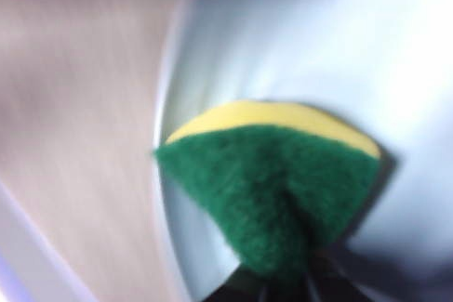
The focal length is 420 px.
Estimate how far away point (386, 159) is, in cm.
12.0
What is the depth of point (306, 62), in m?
0.122
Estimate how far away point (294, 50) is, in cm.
12.2
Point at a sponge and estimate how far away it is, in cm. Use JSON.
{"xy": [283, 175], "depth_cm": 11.4}
